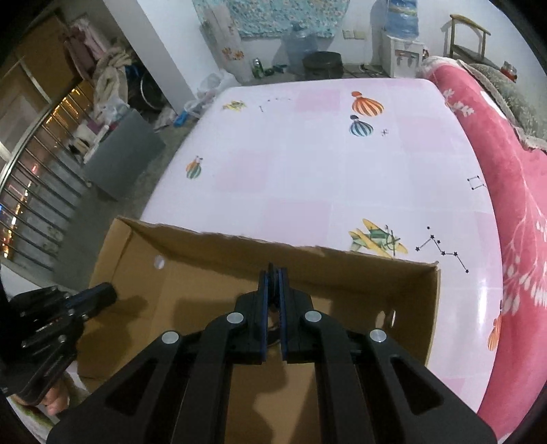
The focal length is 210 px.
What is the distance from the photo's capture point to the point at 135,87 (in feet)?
3.918

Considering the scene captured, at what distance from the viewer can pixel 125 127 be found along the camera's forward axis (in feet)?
3.230

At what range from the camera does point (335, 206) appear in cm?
24.9

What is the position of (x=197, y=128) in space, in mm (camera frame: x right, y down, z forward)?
(-166, -220, 421)

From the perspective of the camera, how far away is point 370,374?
53 millimetres

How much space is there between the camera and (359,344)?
0.065 metres

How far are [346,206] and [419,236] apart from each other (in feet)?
0.319

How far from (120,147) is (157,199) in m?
1.108

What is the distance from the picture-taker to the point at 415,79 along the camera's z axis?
30.4 cm

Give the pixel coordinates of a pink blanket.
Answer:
(505,191)

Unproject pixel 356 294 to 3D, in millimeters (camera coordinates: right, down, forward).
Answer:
(87, 70, 193)

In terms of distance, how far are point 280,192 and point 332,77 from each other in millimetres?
1303

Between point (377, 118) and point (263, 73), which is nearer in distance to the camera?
point (377, 118)

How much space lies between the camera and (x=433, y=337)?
7.6 centimetres

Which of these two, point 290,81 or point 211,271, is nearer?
point 211,271

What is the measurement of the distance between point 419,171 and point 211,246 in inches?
10.92

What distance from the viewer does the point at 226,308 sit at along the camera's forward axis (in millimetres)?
226

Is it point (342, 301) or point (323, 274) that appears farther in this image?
point (342, 301)
